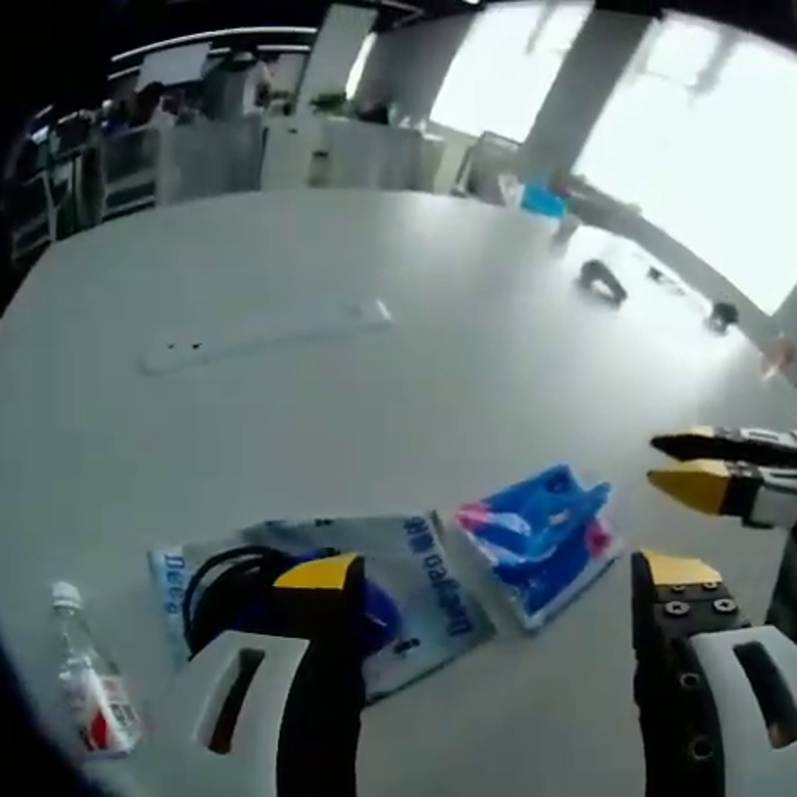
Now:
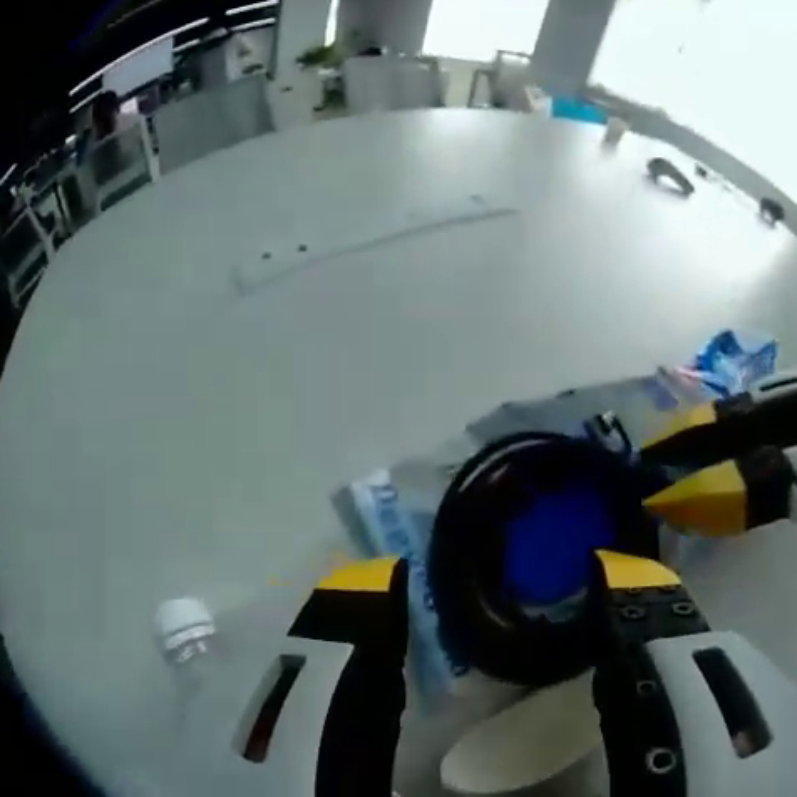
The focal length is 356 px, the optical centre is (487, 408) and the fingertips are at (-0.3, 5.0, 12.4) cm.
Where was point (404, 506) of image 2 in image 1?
[186, 573]
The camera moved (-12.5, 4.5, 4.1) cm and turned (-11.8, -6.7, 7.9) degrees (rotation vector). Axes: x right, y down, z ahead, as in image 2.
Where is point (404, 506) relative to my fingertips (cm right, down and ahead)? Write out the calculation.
In image 1: (186, 573)
Lens distortion: too large to triangulate
Depth by eye ≈ 14.7 cm
Right of the camera ≈ -3.6 cm
Down from the camera ≈ 4.2 cm
Offset = (right, down, depth) - fingertips = (-3.6, 4.2, 14.7) - (-0.3, 5.0, 12.4) = (-3.3, -0.8, 2.3) cm
Between the fingers? no
